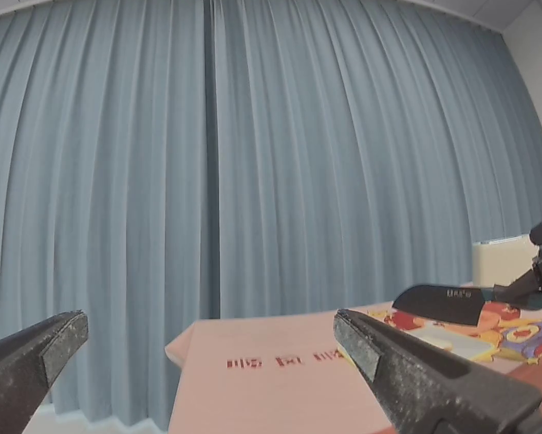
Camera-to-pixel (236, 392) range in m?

0.37 m.

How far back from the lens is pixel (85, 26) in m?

1.16 m.

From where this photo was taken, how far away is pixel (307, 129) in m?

1.44 m.

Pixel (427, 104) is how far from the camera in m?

1.68 m.

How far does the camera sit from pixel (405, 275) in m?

1.48 m.

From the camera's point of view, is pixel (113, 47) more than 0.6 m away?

Yes.

